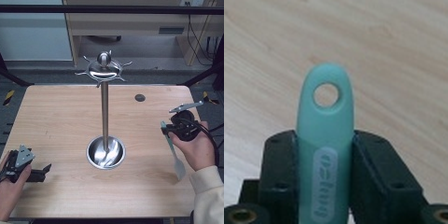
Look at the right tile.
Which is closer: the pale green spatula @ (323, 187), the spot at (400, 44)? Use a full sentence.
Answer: When the pale green spatula @ (323, 187) and the spot at (400, 44) are compared by distance to the camera, the closer is the pale green spatula @ (323, 187).
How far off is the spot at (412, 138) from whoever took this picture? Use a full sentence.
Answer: From the lens, the spot at (412, 138) is about 11.1 inches away.
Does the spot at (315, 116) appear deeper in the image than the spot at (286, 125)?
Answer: No.
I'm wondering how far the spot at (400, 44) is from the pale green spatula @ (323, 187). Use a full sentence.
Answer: The actual distance between the pale green spatula @ (323, 187) and the spot at (400, 44) is close to 9.6 inches.
